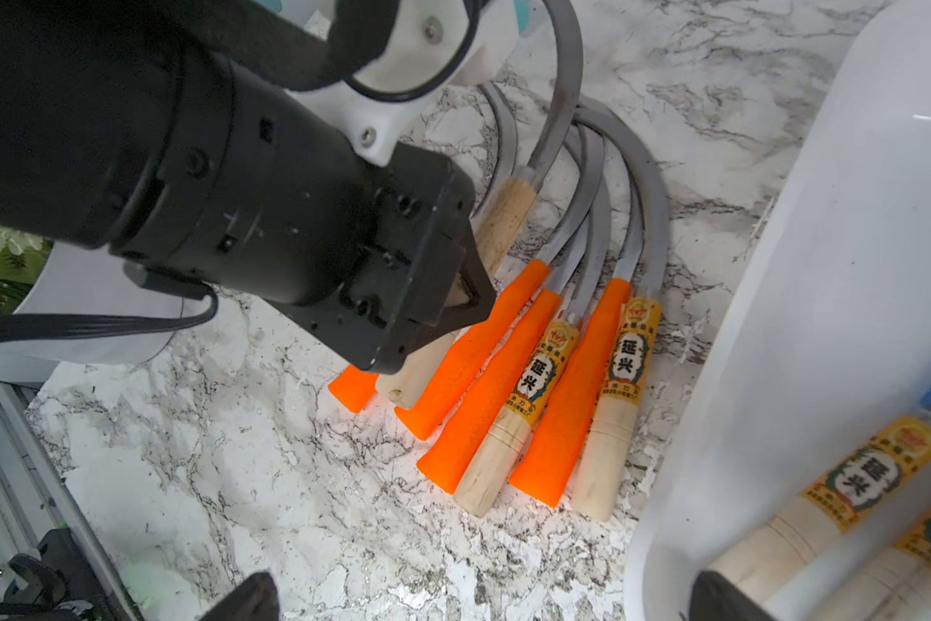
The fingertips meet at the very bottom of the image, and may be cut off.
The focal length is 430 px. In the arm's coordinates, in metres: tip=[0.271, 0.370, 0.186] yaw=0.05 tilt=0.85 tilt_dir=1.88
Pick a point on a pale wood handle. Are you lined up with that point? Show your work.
Pale wood handle: pixel (509, 433)
Going straight down, the gripper lands at: (557, 551)
Offset right in the image ~ -0.023 m
Offset up in the image ~ 0.063 m
Image right, in the arm's axes = (cos(yaw), sin(yaw)) = (cos(0.05), sin(0.05)) = (0.999, 0.050)
Image up, in the arm's axes = (-sin(yaw), cos(yaw)) = (-0.050, 0.999)
Move = offset right * image right + offset up * image up = -0.023 * (0.999, 0.050) + 0.063 * (-0.050, 0.999) = (-0.026, 0.062) m
Goal = tip + move = (0.271, 0.370) + (-0.026, 0.062) = (0.245, 0.432) m
Distance to move = sqrt((-0.026)**2 + 0.062**2) = 0.067 m
Lined up (within 0.02 m)? 0.067 >= 0.02, so no
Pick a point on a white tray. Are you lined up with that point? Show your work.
White tray: pixel (856, 301)
Going straight down, the gripper lands at: (557, 551)
Offset right in the image ~ 0.178 m
Offset up in the image ~ 0.127 m
Image right, in the arm's axes = (cos(yaw), sin(yaw)) = (cos(0.05), sin(0.05)) = (0.999, 0.050)
Image up, in the arm's axes = (-sin(yaw), cos(yaw)) = (-0.050, 0.999)
Move = offset right * image right + offset up * image up = 0.178 * (0.999, 0.050) + 0.127 * (-0.050, 0.999) = (0.171, 0.136) m
Goal = tip + move = (0.271, 0.370) + (0.171, 0.136) = (0.442, 0.506) m
Distance to move = sqrt(0.171**2 + 0.136**2) = 0.218 m
Lined up (within 0.02 m)? 0.218 >= 0.02, so no
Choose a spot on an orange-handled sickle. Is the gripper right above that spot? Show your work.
Orange-handled sickle: pixel (445, 462)
Going straight down, the gripper lands at: (557, 551)
Offset right in the image ~ -0.067 m
Offset up in the image ~ 0.049 m
Image right, in the arm's axes = (cos(yaw), sin(yaw)) = (cos(0.05), sin(0.05)) = (0.999, 0.050)
Image up, in the arm's axes = (-sin(yaw), cos(yaw)) = (-0.050, 0.999)
Move = offset right * image right + offset up * image up = -0.067 * (0.999, 0.050) + 0.049 * (-0.050, 0.999) = (-0.069, 0.046) m
Goal = tip + move = (0.271, 0.370) + (-0.069, 0.046) = (0.202, 0.416) m
Distance to move = sqrt((-0.069)**2 + 0.046**2) = 0.083 m
Lined up (within 0.02 m)? 0.083 >= 0.02, so no
